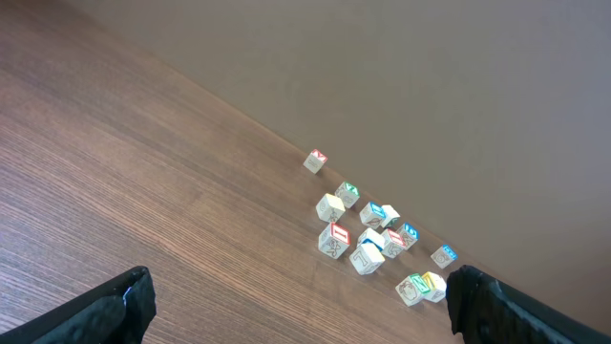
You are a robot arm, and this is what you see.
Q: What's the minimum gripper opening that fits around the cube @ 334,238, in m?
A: approx. 0.037 m
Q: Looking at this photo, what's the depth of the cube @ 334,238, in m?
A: approx. 0.403 m
